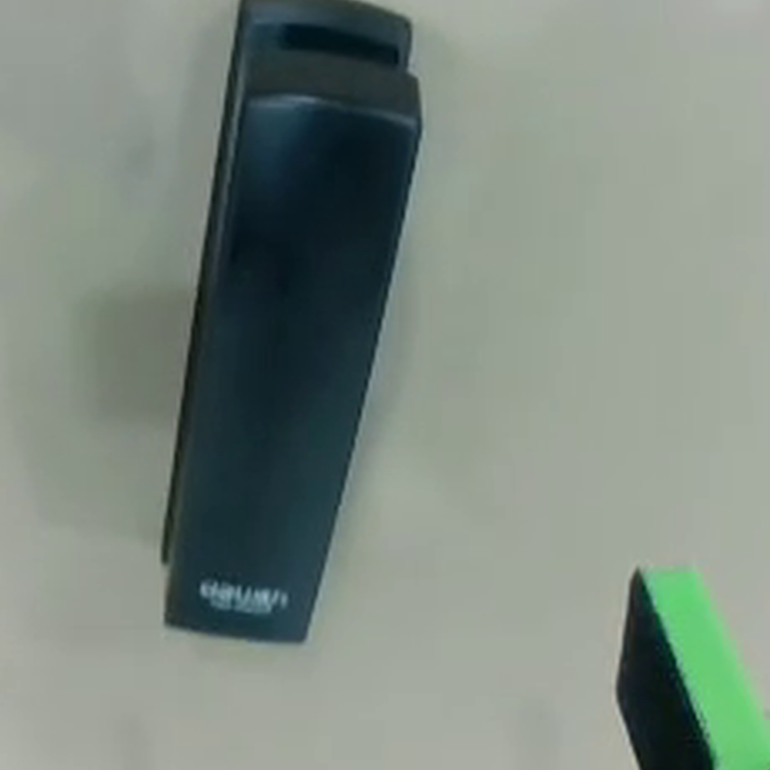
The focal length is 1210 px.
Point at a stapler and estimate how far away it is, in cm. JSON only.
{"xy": [292, 323], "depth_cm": 18.9}
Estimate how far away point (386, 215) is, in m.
0.18
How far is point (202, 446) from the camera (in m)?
0.20
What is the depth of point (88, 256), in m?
0.24
